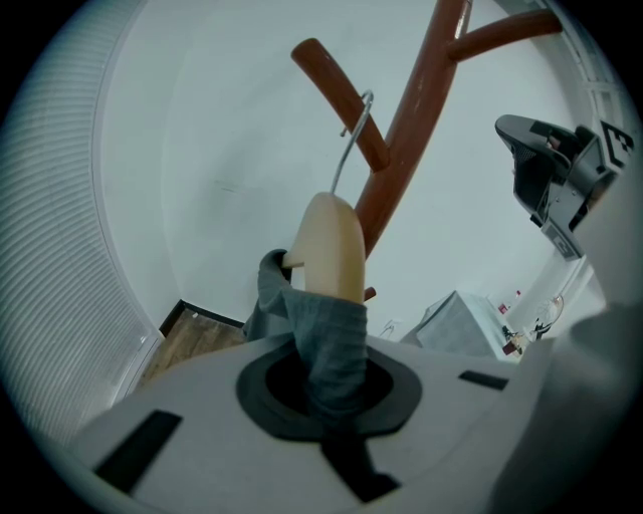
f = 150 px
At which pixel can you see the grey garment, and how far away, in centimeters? (327, 332), 6.6 cm
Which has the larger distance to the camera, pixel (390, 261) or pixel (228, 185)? Pixel (390, 261).
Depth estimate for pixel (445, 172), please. Roughly 41.3 cm.
